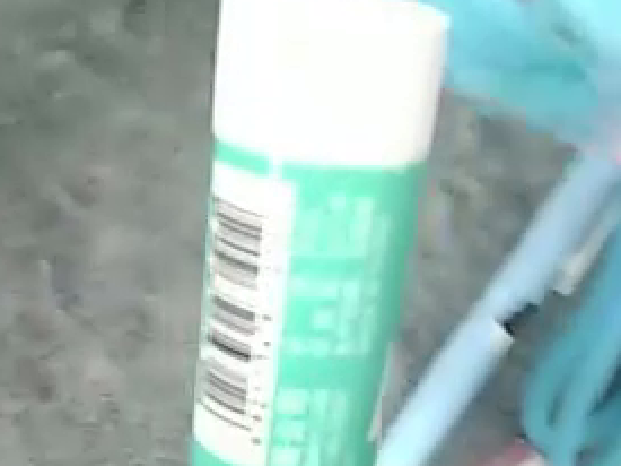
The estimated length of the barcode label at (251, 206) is 32 mm.
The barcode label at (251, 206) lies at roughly 102 mm from the camera.
